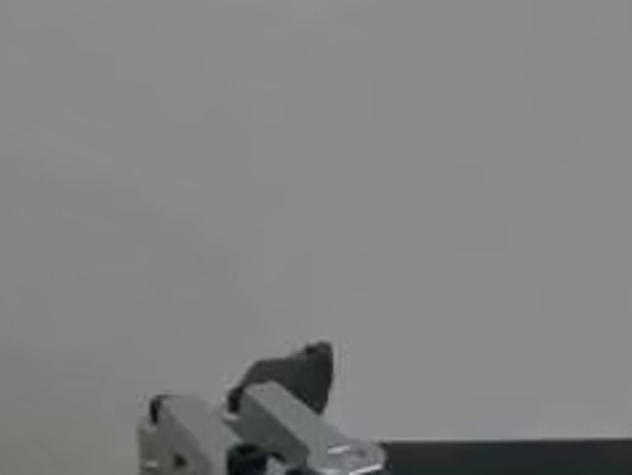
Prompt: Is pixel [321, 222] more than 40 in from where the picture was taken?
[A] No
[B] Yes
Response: A

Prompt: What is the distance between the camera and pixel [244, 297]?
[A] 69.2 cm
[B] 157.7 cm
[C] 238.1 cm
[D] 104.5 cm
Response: A

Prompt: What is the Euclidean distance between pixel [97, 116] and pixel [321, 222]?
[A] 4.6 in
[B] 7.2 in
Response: B

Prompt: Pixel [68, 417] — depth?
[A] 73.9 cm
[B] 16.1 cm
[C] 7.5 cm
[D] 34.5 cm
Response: A

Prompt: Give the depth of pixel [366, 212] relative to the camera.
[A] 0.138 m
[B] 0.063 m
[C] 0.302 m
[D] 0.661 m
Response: D

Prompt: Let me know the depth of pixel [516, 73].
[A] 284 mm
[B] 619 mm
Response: B

